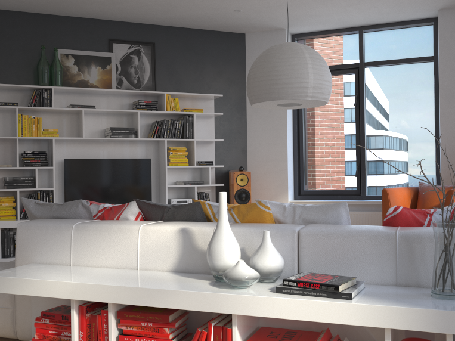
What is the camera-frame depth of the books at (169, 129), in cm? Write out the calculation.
Edges: (170, 119), (168, 138)
True span across the line of sight: about 25.1 cm
Span in pixels = sqrt((170 - 168)^2 + (138 - 119)^2) = 19 px
Focal length: about 530 px
Depth = focal length * true span / span in pixels = 530 * 25.1 / 19 = 700.2 cm
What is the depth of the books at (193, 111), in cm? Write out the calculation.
Edges: (181, 110), (203, 110)
True span across the line of sight: about 29.0 cm
Span in pixels = 203 - 181 = 22 px
Depth = focal length * true span / span in pixels = 530 * 29.0 / 22 = 698.6 cm
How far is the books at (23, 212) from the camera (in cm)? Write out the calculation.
Edges: (29, 194), (26, 219)
True span across the line of sight: about 29.0 cm
Span in pixels = sqrt((29 - 26)^2 + (219 - 194)^2) = 25 px
Depth = focal length * true span / span in pixels = 530 * 29.0 / 25 = 614.8 cm
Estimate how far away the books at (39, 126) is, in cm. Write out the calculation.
Edges: (39, 117), (39, 136)
True span across the line of sight: about 23.0 cm
Span in pixels = 136 - 117 = 19 px
Depth = focal length * true span / span in pixels = 530 * 23.0 / 19 = 641.6 cm
